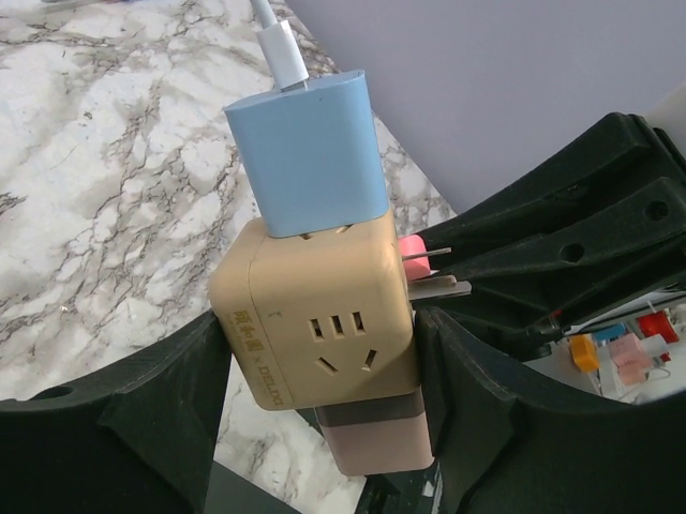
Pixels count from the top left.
If a photographer sorted just the tan cube socket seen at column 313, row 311 and the pale pink plug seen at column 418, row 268 into near and far layers, would the tan cube socket go in the foreground or the background? -> the foreground
In the image, which direction should the tan cube socket be nudged to increase its distance from the pale pink plug, right or left? -> left
When the pale pink plug is pulled away from the tan cube socket, which side of the pale pink plug goes first, left or right? -> right
Which of the pale pink plug or the tan cube socket could a straight wire from the camera reach only using the longer length? -> the pale pink plug
